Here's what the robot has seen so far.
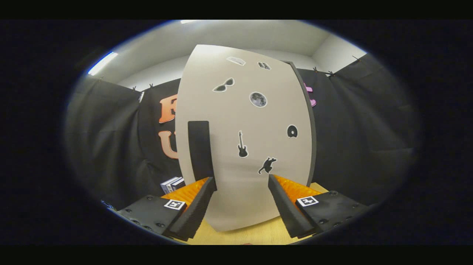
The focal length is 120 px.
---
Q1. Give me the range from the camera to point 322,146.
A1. The depth of point 322,146 is 80.6 centimetres.

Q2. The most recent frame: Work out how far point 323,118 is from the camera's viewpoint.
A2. The camera sees point 323,118 at a depth of 80.9 centimetres.

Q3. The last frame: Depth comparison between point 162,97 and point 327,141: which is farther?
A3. Comparing how far point 162,97 and point 327,141 are from the camera, the farther is point 162,97.

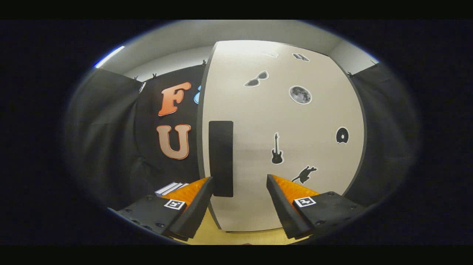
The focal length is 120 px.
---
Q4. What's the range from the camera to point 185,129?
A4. The estimated depth of point 185,129 from the camera is 78.8 centimetres.

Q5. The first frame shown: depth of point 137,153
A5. The camera depth at point 137,153 is 86.8 centimetres.

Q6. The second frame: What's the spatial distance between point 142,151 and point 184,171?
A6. As the crow flies, point 142,151 to point 184,171 is 48.2 centimetres.

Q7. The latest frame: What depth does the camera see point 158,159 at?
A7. Measured from the camera, point 158,159 is 79.2 centimetres away.

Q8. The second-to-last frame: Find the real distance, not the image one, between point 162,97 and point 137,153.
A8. From point 162,97 to point 137,153 it is 70.3 centimetres.

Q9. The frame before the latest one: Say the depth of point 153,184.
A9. The image puts point 153,184 at a depth of 83.6 centimetres.

